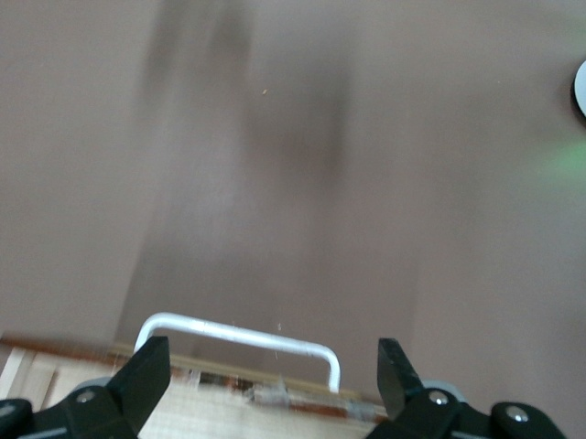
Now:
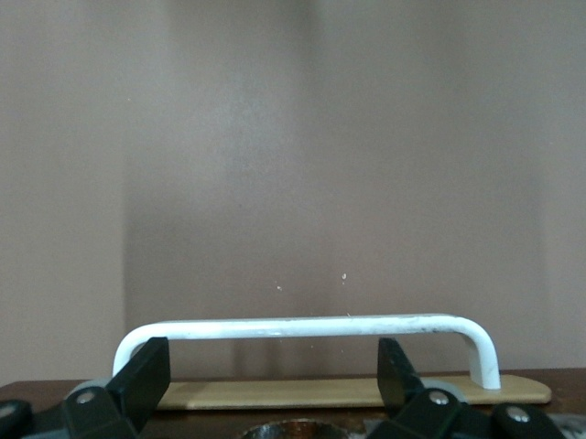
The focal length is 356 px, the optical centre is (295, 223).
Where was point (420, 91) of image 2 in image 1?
[358, 216]
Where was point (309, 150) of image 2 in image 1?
[278, 237]
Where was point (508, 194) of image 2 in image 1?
[400, 296]
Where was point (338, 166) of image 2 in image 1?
[294, 252]
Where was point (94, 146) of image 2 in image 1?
[134, 198]
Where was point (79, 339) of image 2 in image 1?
[80, 330]
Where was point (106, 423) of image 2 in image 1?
on the gripper
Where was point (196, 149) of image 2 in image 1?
[203, 217]
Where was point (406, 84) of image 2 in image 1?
[350, 210]
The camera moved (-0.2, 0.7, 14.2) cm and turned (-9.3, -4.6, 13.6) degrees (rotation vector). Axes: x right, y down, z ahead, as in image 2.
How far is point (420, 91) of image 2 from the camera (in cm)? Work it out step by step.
Match in image 1: (358, 216)
Lens distortion: small
With the camera's turn undone = (358, 216) rotated by (9.3, 4.6, -13.6) degrees = (379, 139)
Parallax in y = 139 - 91 = 48 px
Pixels from centre = 139 - 223 = -84 px
Depth = (focal length * move down - pixels from centre * move ahead) / parallax = (356 * 0.7 - (-84) * 14.2) / 48 = (249.2 - (-1192.8)) / 48 = 1442 / 48 = 30.0 cm
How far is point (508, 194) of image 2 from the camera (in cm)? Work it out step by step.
Match in image 1: (400, 296)
Lens distortion: small
With the camera's turn undone = (400, 296) rotated by (9.3, 4.6, -13.6) degrees = (438, 209)
Parallax in x = 438 - 508 = -70 px
Pixels from centre = 438 - 295 = 143 px
Depth = (focal length * move right - pixels from centre * move ahead) / parallax = (356 * (-0.2) - 143 * 14.2) / (-70) = (-71.2 - 2030.6) / (-70) = -2101.8 / (-70) = 30.0 cm
